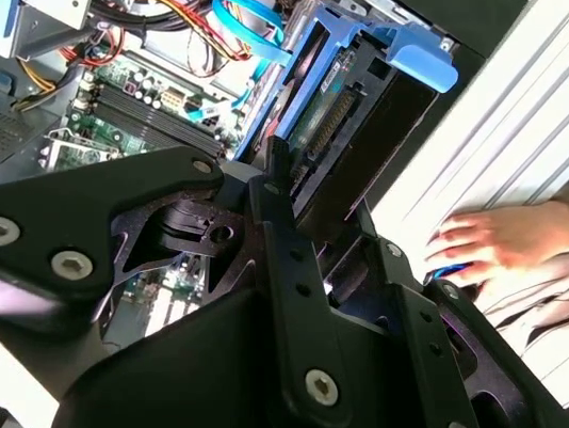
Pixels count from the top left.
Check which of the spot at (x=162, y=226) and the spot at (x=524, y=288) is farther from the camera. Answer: Looks like the spot at (x=524, y=288).
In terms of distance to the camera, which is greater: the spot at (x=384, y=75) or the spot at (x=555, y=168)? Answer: The spot at (x=555, y=168) is further away.
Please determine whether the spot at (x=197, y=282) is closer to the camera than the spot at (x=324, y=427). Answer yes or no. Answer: No
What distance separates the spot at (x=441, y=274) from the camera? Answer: About 50.3 centimetres from the camera.
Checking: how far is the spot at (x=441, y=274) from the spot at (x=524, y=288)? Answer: approx 16.7 centimetres
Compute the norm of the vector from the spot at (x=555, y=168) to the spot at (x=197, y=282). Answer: 44.2 centimetres
